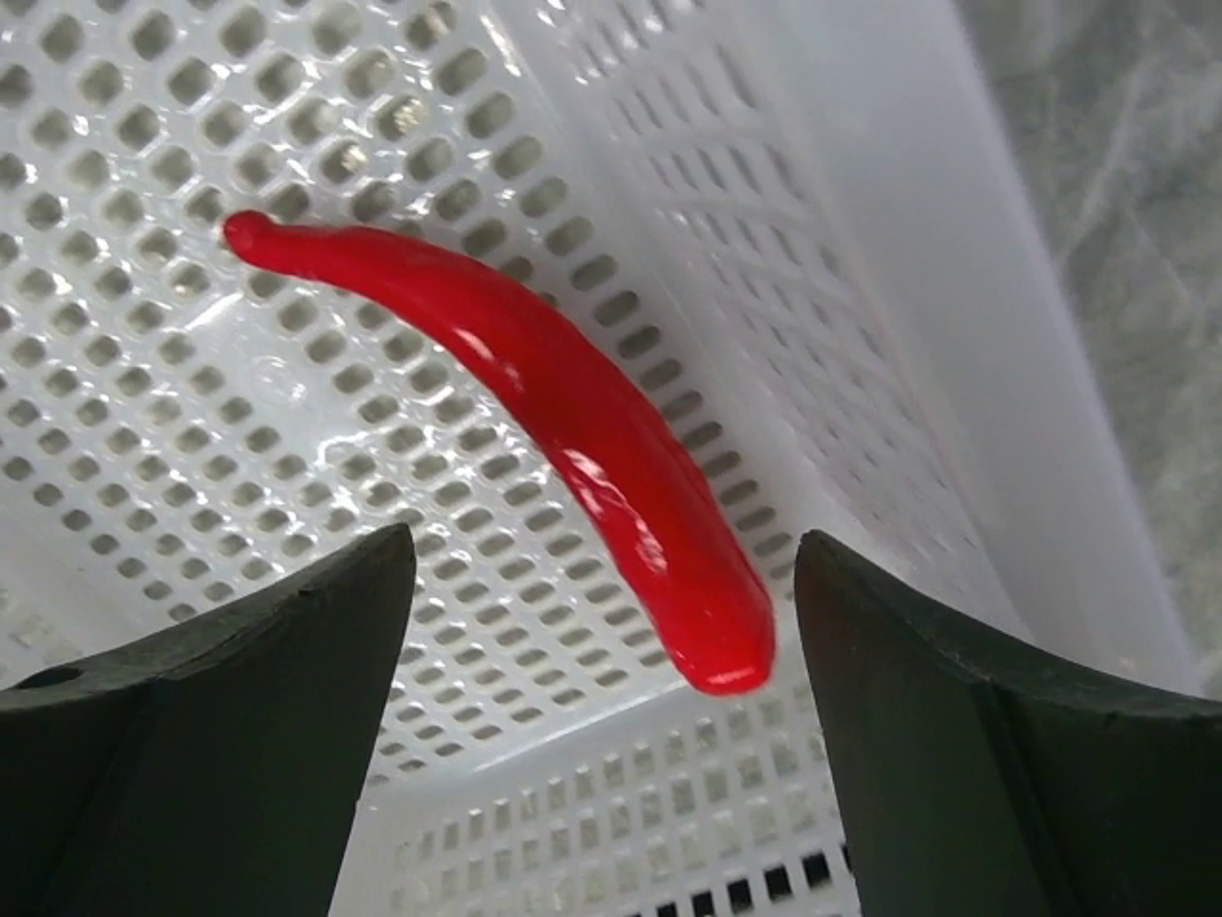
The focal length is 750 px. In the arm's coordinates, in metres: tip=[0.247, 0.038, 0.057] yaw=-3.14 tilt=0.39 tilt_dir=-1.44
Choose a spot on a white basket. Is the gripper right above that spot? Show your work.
White basket: pixel (201, 434)
Going straight down, the gripper lands at: (604, 511)
Offset right in the picture: about -0.106 m
Offset up in the picture: about 0.002 m
Picture right, in the arm's axes = (cos(yaw), sin(yaw)) = (cos(-3.14), sin(-3.14)) = (-1.000, -0.002)
Picture up, in the arm's axes = (-sin(yaw), cos(yaw)) = (0.002, -1.000)
Move = offset right * picture right + offset up * picture up = -0.106 * (-1.000, -0.002) + 0.002 * (0.002, -1.000) = (0.106, -0.002) m
Goal = tip + move = (0.247, 0.038) + (0.106, -0.002) = (0.353, 0.036) m
Length of the move = sqrt(0.106^2 + (-0.002)^2) = 0.106 m
Lined up (within 0.02 m)? 0.106 >= 0.02, so no
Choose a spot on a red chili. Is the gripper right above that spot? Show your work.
Red chili: pixel (646, 497)
Going straight down, the gripper lands at: (604, 511)
Offset right in the picture: about 0.008 m
Offset up in the picture: about 0.003 m
Picture right, in the arm's axes = (cos(yaw), sin(yaw)) = (cos(-3.14), sin(-3.14)) = (-1.000, -0.002)
Picture up, in the arm's axes = (-sin(yaw), cos(yaw)) = (0.002, -1.000)
Move = offset right * picture right + offset up * picture up = 0.008 * (-1.000, -0.002) + 0.003 * (0.002, -1.000) = (-0.008, -0.003) m
Goal = tip + move = (0.247, 0.038) + (-0.008, -0.003) = (0.239, 0.035) m
Length of the move = sqrt((-0.008)^2 + (-0.003)^2) = 0.009 m
Lined up (within 0.02 m)? 0.009 < 0.02, so yes
